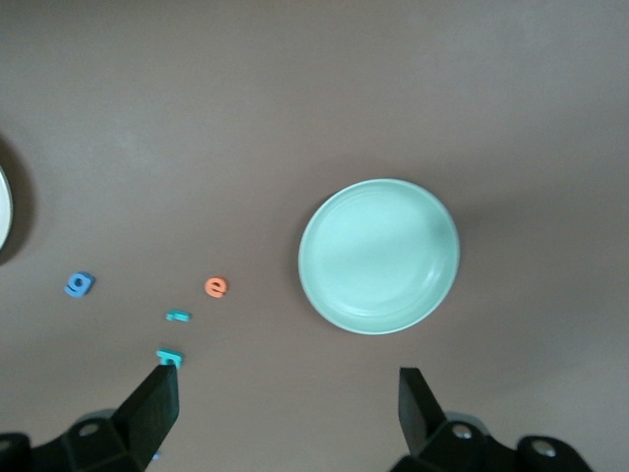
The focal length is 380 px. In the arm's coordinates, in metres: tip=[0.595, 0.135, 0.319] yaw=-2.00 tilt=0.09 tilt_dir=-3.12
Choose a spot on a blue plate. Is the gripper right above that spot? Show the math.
Blue plate: at (378, 248)
Going straight down, the gripper lands at: (295, 235)
Offset right in the image ≈ 0.106 m
Offset up in the image ≈ -0.020 m
Image right, in the arm's axes = (cos(yaw), sin(yaw)) = (cos(-2.00), sin(-2.00)) = (-0.416, -0.909)
Image up, in the arm's axes = (-sin(yaw), cos(yaw)) = (0.909, -0.416)
Move = offset right × image right + offset up × image up = 0.106 × (-0.416, -0.909) + (-0.020) × (0.909, -0.416) = (-0.062, -0.088) m
Target = tip + move = (0.595, 0.135) + (-0.062, -0.088) = (0.533, 0.047) m
Length of the move = √((-0.062)² + (-0.088)²) = 0.108 m
Lined up (within 0.02 m)? 0.108 ≥ 0.02, so no
